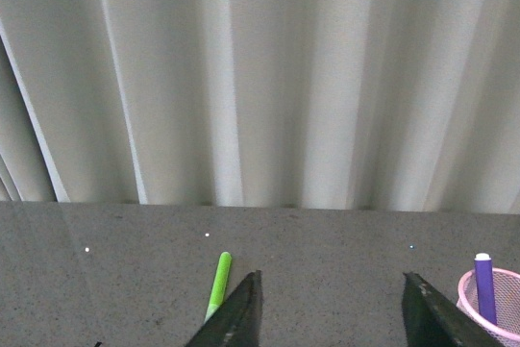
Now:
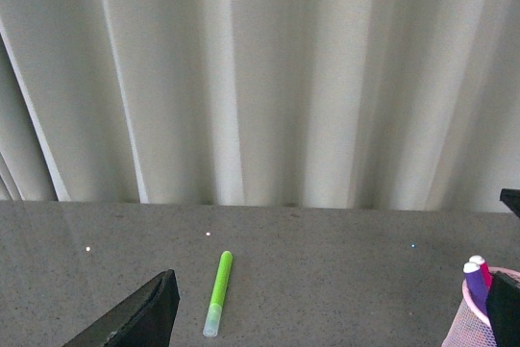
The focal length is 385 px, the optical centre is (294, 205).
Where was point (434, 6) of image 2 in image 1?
[433, 8]
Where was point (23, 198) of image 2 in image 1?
[22, 199]
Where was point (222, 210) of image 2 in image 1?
[221, 211]
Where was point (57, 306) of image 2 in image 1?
[56, 306]
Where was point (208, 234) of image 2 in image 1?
[206, 235]
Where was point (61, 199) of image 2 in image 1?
[60, 200]
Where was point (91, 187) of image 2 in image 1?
[90, 188]
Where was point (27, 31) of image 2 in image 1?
[27, 32]
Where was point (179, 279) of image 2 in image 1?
[178, 279]
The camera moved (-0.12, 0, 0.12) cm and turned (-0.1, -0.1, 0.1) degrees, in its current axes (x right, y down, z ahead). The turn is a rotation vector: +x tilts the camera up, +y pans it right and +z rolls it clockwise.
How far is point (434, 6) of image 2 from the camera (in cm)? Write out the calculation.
Same point in image 1: (433, 8)
Lens distortion: small
With the camera's turn undone = (433, 8) rotated by (0.1, 0.1, -0.1) degrees = (434, 7)
Disparity in y = 7 - 6 = 1 px, too small to triangulate
Depth by eye ≈ 50.0 cm
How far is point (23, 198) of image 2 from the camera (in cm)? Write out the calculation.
Same point in image 1: (22, 199)
Lens distortion: small
With the camera's turn undone = (22, 199) rotated by (0.1, 0.1, -0.1) degrees = (23, 199)
Disparity in y = 199 - 198 = 1 px, too small to triangulate
Depth by eye ≈ 63.1 cm
